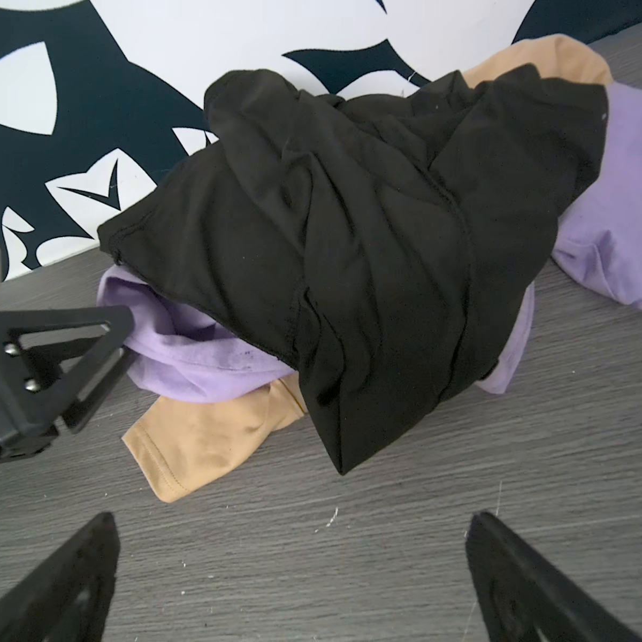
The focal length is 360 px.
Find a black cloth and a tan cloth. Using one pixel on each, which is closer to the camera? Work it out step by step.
Black cloth: at (356, 230), depth: about 20.9 cm
Tan cloth: at (188, 442), depth: about 26.5 cm
Depths: 20.9 < 26.5
Closer: black cloth
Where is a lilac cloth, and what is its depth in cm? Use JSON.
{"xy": [196, 364], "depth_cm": 24.2}
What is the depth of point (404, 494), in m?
0.214
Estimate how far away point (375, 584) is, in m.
0.200
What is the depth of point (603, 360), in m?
0.209
